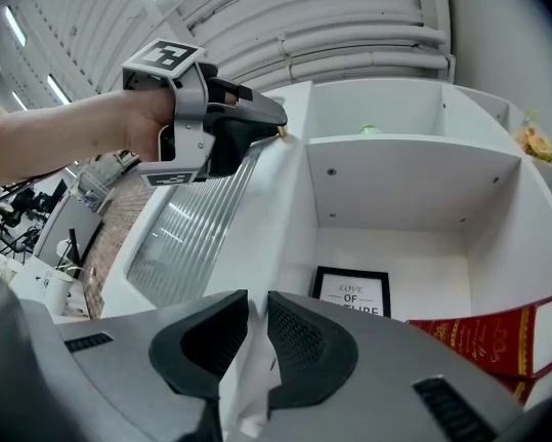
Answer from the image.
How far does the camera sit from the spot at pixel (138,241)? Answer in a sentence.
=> From the viewpoint of this photo, the spot at pixel (138,241) is 20.0 centimetres away.
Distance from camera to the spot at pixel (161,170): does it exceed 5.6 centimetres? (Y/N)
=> Y
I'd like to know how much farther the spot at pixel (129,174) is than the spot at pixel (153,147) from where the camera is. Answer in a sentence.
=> The distance from the camera to the spot at pixel (129,174) minus the distance to the spot at pixel (153,147) comes out to 182.6 centimetres.
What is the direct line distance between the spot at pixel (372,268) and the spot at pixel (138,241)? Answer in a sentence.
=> Taking depth into account, the spot at pixel (372,268) and the spot at pixel (138,241) are 45.0 centimetres apart.
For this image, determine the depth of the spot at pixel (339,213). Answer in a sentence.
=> The distance between the lens and the spot at pixel (339,213) is 33.0 centimetres.
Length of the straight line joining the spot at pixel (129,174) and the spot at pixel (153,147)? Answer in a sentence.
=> The real-world distance between the spot at pixel (129,174) and the spot at pixel (153,147) is approximately 310.4 centimetres.
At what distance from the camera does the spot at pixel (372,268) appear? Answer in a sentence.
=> The distance between the lens and the spot at pixel (372,268) is 30.2 centimetres.
